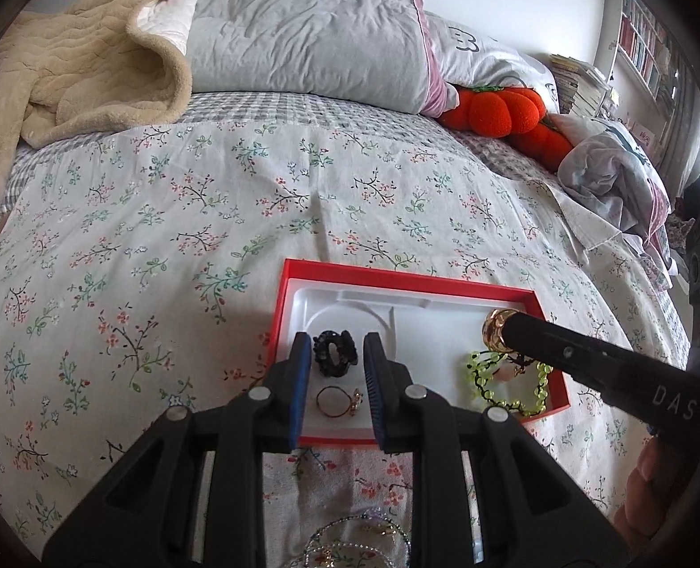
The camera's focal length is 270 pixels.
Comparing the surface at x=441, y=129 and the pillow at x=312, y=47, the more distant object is the surface at x=441, y=129.
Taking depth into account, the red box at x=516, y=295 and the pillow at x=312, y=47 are 576 mm apart.
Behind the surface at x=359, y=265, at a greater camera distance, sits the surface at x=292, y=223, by 41 mm.
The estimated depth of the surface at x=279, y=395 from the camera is 79 mm.
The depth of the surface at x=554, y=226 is 373 mm.
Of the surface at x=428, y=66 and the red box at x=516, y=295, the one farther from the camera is the surface at x=428, y=66.
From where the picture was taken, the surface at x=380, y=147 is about 335 mm away.
